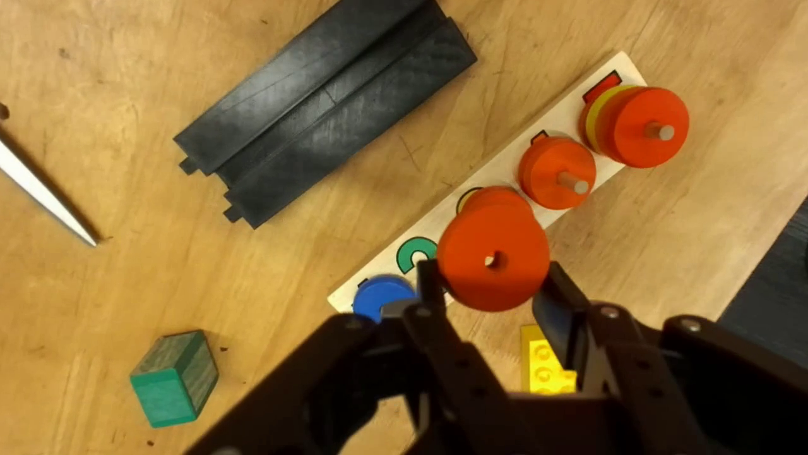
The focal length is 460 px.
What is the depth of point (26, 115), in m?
0.244
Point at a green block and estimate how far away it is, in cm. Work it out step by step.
Pixel: (170, 382)
Opposite edges: (160, 337), (190, 422)
Apparent size = √((190 - 160)² + (422 - 337)²) = 90 px
Real size ≈ 5.4 cm
Depth = focal length × real size / apparent size = 460 × 5.4 / 90 = 27.6 cm
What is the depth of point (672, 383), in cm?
9.2
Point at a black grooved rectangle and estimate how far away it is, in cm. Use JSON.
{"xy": [328, 108], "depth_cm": 24.3}
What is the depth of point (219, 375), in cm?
29.8
